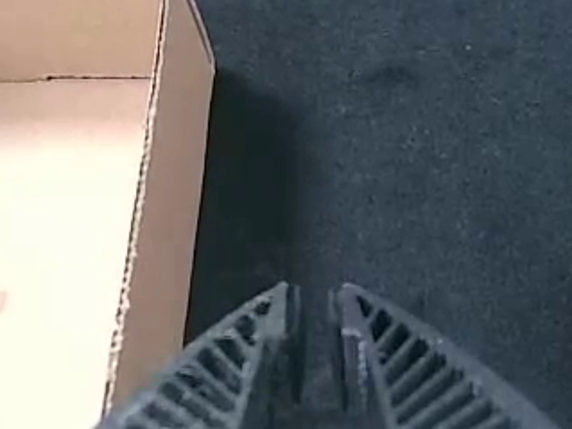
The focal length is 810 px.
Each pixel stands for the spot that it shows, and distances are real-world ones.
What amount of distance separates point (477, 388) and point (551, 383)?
99 mm

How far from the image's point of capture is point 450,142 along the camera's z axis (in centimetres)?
22.6

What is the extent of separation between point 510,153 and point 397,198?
34 millimetres

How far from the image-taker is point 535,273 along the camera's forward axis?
0.676 ft

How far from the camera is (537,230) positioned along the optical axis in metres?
0.211

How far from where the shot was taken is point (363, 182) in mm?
225

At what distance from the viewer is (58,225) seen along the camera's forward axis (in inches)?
9.15

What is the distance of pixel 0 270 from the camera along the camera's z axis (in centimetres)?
23.0

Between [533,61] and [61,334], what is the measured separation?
0.495ft

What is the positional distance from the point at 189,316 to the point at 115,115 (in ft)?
0.220

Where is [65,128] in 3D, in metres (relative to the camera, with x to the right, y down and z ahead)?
(-0.064, -0.025, 0.246)

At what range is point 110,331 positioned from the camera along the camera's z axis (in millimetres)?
218

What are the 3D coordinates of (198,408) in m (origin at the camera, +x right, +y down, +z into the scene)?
(-0.011, 0.025, 0.109)

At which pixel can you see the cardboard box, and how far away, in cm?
(165, 140), 19.8 cm

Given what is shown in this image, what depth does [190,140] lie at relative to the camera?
0.723 feet
